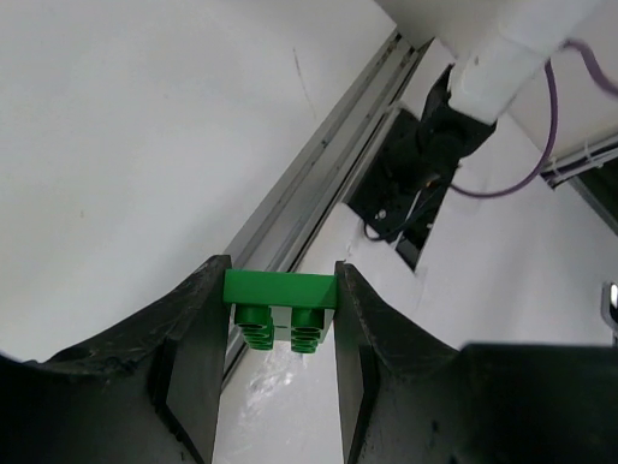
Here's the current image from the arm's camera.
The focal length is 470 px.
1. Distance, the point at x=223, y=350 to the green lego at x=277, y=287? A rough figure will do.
approximately 2 cm
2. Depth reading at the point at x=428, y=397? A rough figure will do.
approximately 5 cm
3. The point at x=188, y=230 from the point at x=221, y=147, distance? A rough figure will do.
approximately 10 cm
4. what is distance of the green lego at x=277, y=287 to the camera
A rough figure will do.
approximately 13 cm
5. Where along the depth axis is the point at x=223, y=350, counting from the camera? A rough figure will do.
approximately 13 cm
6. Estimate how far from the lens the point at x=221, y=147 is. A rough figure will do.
approximately 47 cm
